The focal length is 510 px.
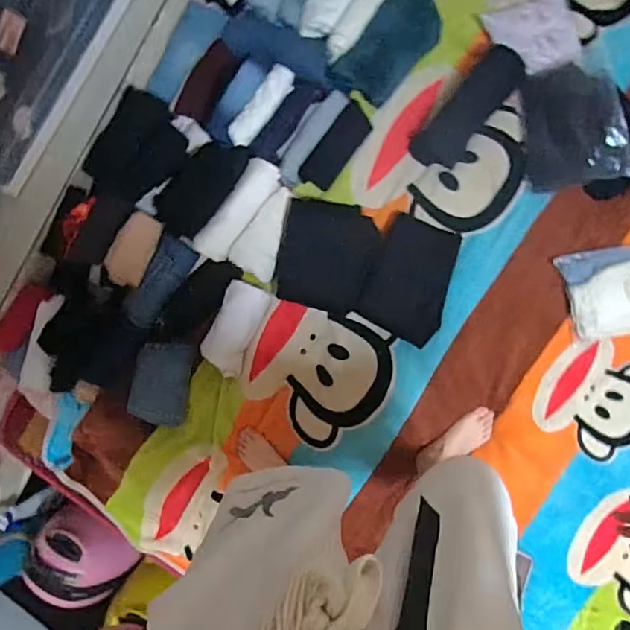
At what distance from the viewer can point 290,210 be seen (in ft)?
4.07

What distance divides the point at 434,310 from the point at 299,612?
938 mm

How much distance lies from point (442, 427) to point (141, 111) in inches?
42.08

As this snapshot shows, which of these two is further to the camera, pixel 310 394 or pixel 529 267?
pixel 310 394

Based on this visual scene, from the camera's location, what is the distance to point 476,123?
1205 millimetres

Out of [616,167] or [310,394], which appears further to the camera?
[310,394]

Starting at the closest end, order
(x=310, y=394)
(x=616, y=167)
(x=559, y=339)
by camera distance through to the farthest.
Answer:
(x=616, y=167) → (x=559, y=339) → (x=310, y=394)

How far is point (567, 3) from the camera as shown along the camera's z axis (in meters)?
1.13

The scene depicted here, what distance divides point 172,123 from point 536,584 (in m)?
1.41

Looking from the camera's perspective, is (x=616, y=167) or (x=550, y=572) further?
(x=550, y=572)

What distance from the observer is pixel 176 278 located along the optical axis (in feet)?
4.18

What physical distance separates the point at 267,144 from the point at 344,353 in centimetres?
55.5

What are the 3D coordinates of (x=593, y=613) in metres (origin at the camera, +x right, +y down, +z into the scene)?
(0.624, 0.669, 1.148)

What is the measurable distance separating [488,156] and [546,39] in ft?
0.86

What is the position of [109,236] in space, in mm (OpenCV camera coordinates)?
(-515, -197, 1280)

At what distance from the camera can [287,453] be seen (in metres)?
1.30

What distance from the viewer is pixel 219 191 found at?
1257 millimetres

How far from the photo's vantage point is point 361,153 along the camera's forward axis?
1.26 metres

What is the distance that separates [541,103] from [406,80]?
0.31 metres

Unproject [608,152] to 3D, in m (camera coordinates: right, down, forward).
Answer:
(0.608, -0.337, 1.059)

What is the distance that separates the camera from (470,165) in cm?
121.8

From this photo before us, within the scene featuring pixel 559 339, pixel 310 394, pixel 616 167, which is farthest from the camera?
pixel 310 394

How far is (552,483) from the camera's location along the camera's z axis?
118.7 centimetres
